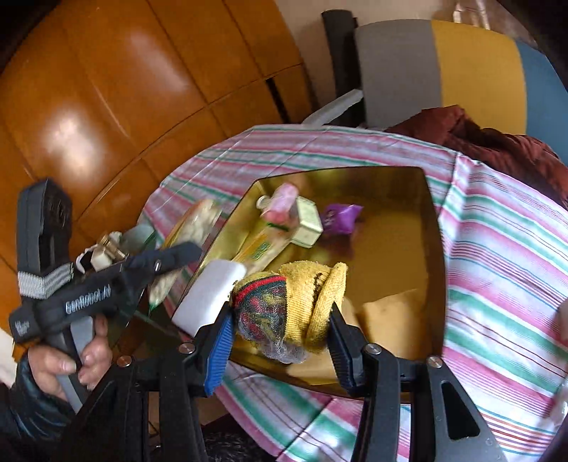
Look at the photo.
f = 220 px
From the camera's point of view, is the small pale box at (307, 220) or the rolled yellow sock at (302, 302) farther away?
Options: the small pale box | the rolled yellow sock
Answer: the small pale box
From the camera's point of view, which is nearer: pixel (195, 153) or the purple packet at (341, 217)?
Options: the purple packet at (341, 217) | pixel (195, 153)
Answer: the purple packet at (341, 217)
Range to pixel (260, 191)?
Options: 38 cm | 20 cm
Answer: 38 cm
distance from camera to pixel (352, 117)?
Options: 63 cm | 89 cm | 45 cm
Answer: 89 cm
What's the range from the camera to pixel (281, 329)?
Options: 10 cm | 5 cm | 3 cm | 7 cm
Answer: 10 cm
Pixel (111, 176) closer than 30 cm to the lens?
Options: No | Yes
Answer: No
